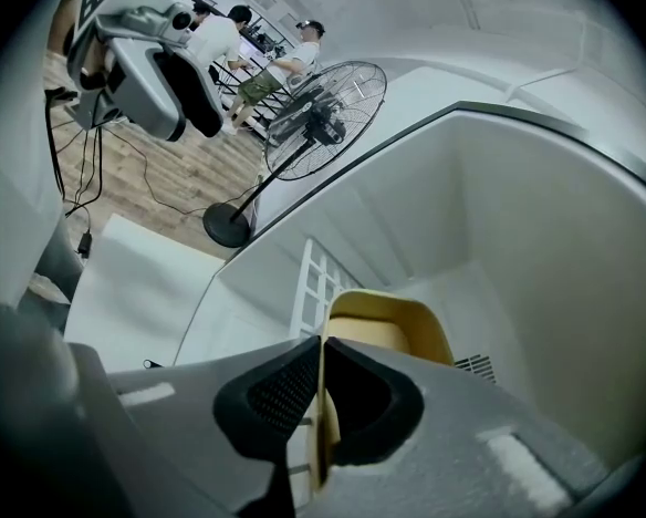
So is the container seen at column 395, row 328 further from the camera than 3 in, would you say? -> yes
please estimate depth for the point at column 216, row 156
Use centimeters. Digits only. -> 130.3
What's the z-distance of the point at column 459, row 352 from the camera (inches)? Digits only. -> 6.0
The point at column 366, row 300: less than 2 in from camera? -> no
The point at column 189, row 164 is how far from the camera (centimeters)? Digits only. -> 104.7
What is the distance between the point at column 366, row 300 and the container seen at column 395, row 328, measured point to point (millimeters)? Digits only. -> 47
